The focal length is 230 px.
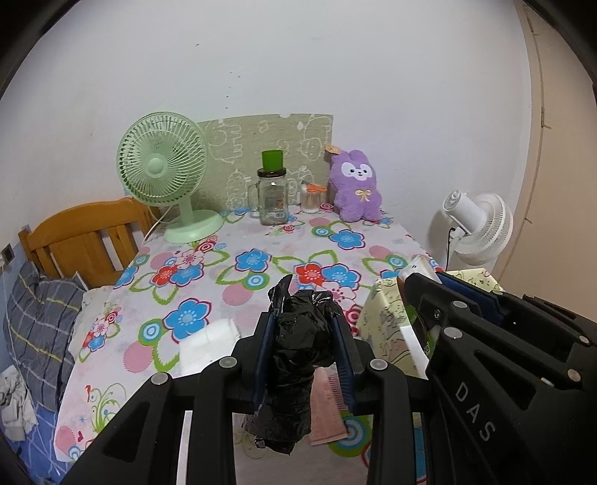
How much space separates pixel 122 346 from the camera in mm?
265

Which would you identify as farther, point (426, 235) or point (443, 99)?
point (426, 235)

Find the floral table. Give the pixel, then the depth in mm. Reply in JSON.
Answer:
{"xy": [223, 269], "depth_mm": 434}

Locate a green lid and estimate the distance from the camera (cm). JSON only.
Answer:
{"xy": [272, 160], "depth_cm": 50.3}

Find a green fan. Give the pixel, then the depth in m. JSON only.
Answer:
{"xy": [168, 179], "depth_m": 0.394}

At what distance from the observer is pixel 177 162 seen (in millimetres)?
381

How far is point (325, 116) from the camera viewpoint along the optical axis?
0.567m

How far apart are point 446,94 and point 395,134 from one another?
293 mm

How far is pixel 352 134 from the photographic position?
1.987ft

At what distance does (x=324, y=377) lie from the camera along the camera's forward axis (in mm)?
252

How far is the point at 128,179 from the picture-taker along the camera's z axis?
375 mm

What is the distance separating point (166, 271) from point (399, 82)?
2.745ft

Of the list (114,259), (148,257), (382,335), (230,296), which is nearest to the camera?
(382,335)

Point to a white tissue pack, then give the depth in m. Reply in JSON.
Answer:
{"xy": [209, 343], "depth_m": 0.252}

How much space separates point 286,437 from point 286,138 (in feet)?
2.193

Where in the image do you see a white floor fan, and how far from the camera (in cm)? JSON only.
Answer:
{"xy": [481, 227], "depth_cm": 61.2}

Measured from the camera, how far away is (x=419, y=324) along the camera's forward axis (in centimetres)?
11.4

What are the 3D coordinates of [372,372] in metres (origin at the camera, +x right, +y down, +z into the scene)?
(0.024, 0.038, 0.070)

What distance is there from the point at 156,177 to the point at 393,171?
69.2cm

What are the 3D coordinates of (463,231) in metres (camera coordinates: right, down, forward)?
(0.579, -0.106, 0.668)

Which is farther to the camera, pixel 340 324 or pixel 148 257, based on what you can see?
pixel 148 257

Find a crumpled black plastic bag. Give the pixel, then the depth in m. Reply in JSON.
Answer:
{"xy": [298, 358], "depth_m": 0.095}

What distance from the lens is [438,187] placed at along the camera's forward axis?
2.422ft
